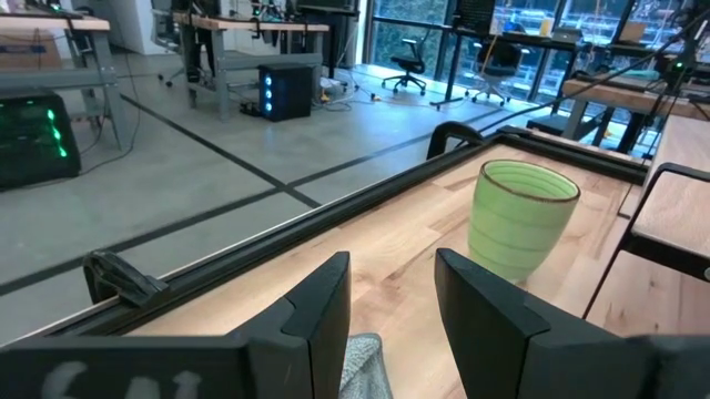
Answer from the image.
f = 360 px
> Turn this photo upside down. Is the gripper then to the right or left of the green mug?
right
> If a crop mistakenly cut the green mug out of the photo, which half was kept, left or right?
left
